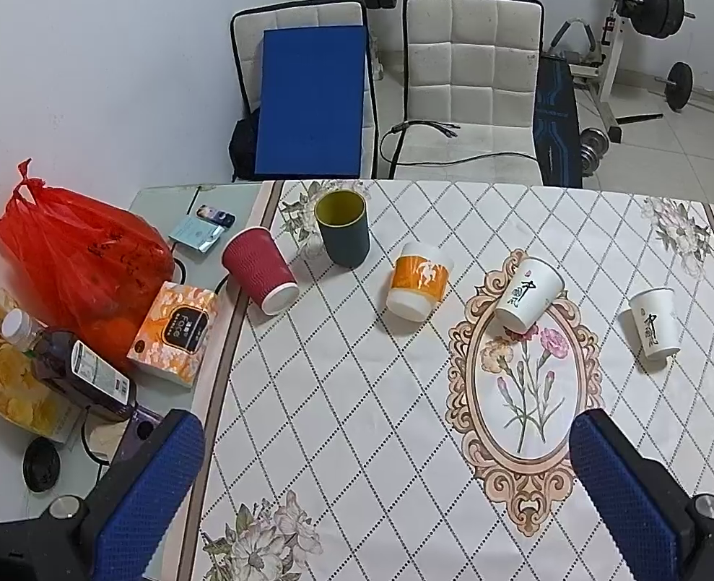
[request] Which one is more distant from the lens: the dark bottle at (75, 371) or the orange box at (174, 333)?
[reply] The orange box is further.
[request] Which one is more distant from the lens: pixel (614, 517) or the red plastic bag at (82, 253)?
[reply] The red plastic bag at (82, 253) is further.
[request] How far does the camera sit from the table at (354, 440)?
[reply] 52 centimeters or so.
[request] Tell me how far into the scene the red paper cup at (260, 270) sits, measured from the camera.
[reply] Estimated at 59 centimeters.
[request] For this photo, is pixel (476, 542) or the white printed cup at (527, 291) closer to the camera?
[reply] Pretty sure it's pixel (476, 542).
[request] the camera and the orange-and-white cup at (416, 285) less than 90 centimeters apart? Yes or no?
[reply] yes
